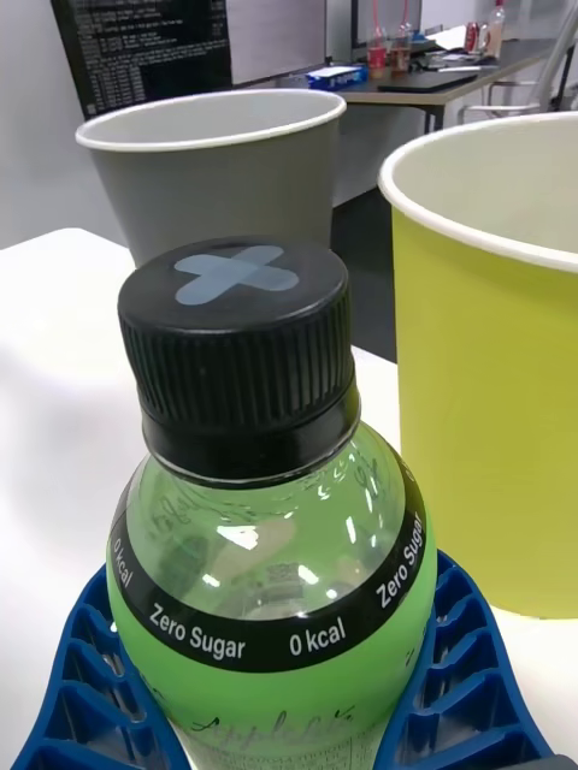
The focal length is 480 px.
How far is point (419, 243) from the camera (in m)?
0.179
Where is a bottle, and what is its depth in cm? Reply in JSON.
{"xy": [270, 570], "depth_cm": 8.3}
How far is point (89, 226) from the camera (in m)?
1.772
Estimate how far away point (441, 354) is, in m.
0.198
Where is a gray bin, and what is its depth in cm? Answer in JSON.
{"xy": [167, 175], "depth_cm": 30.6}
